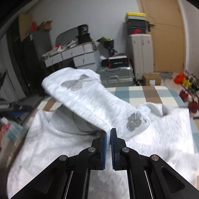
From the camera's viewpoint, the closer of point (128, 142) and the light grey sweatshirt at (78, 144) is point (128, 142).
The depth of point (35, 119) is 30 centimeters.
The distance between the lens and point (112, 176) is 12 centimeters.
